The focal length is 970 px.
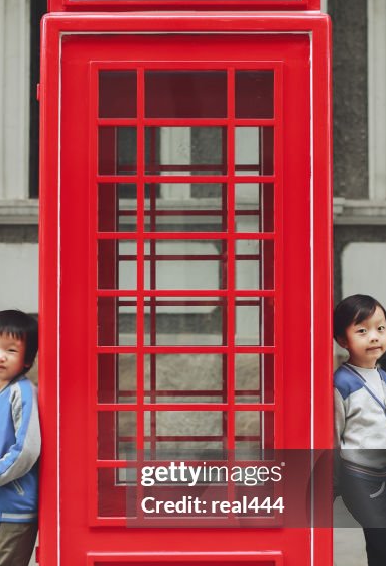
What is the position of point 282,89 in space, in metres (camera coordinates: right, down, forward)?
(0.32, -0.69, 3.47)

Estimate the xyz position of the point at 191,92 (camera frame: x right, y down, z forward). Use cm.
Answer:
(0, -79, 403)

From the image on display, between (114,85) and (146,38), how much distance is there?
0.37 m

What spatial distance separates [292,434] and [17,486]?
3.29ft

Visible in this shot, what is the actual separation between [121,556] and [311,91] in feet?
5.85

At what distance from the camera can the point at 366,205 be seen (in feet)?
25.0

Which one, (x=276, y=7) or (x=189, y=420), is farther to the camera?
(x=189, y=420)

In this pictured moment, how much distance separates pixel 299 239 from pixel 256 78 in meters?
0.68

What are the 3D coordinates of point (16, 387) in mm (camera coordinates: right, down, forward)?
(-636, 378, 3475)

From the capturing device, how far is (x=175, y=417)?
7.03m

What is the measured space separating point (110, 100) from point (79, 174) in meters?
0.55

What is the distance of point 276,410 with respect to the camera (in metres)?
3.43

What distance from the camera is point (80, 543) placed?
11.1ft

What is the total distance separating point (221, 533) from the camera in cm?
341

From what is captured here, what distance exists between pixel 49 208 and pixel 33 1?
4.98 meters

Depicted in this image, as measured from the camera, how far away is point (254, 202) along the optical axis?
19.8ft

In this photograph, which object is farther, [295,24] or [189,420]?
[189,420]

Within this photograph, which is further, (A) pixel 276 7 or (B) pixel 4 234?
(B) pixel 4 234

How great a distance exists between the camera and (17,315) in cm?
358

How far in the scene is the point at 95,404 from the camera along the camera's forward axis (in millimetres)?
3418

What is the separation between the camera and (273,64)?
347 cm
